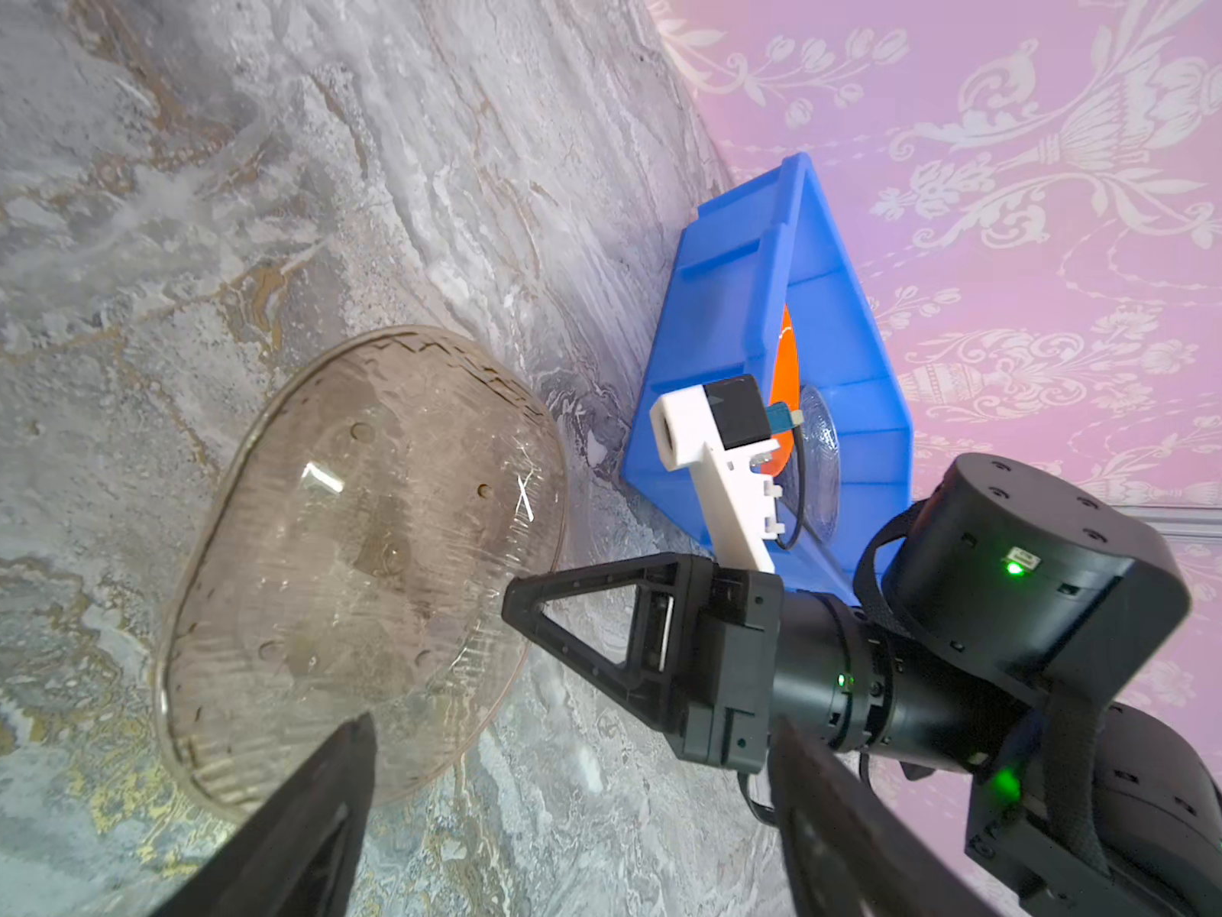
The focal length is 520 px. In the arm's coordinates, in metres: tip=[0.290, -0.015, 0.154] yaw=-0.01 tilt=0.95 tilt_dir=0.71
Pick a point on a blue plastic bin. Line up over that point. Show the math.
Blue plastic bin: pixel (763, 259)
Going straight down, the gripper lands at: (323, 642)
Gap right in the image ≈ 0.227 m
Gap up in the image ≈ 0.179 m
Image right, in the arm's axes = (cos(yaw), sin(yaw)) = (cos(-0.01), sin(-0.01)) = (1.000, -0.010)
Image up, in the arm's axes = (-sin(yaw), cos(yaw)) = (0.010, 1.000)
Move = gap right × image right + gap up × image up = 0.227 × (1.000, -0.010) + 0.179 × (0.010, 1.000) = (0.229, 0.177) m
Goal = tip + move = (0.290, -0.015) + (0.229, 0.177) = (0.519, 0.162) m
Distance to move = √(0.229² + 0.177²) = 0.289 m
Lined up to begin with (within 0.02 m)? 0.289 ≥ 0.02, so no
